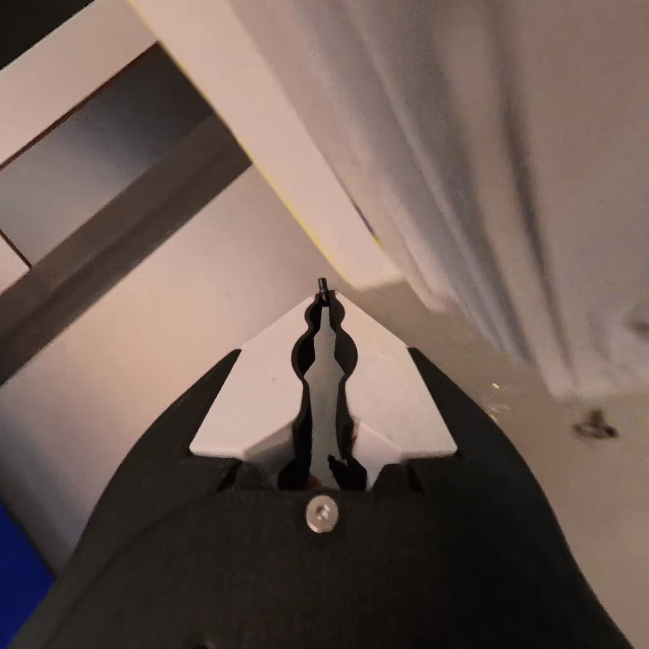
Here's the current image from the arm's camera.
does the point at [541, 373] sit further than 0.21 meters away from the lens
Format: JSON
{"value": false}

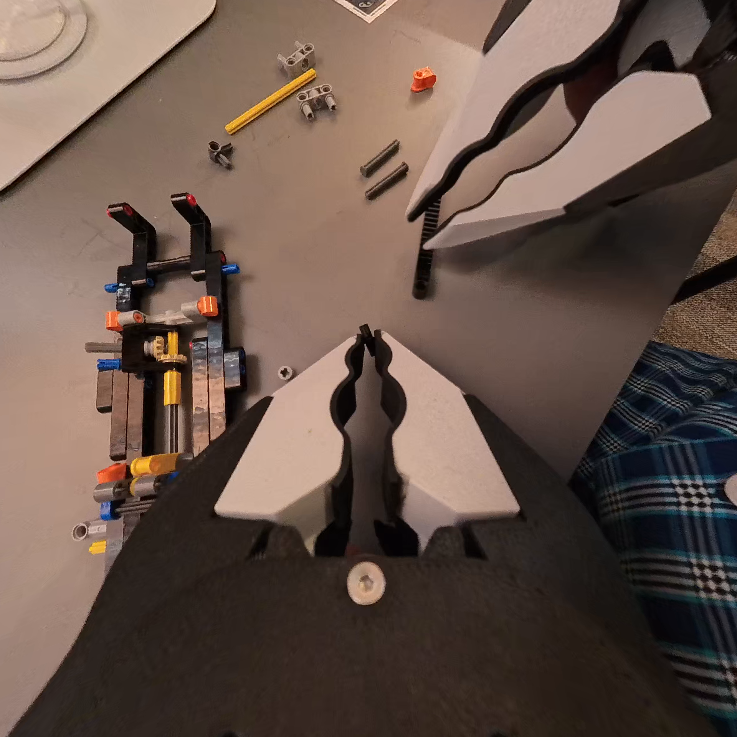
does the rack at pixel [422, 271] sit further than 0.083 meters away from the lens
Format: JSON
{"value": true}

